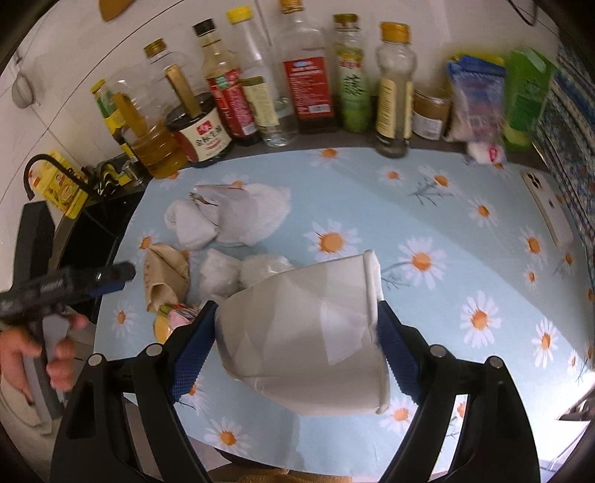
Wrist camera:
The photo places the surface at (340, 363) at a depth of 90 millimeters.
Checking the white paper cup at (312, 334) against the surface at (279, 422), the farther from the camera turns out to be the surface at (279, 422).
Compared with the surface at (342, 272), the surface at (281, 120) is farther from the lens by 212 millimeters.
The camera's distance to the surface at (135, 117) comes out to 279 millimeters.
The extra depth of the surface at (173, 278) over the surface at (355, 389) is 158 millimeters.
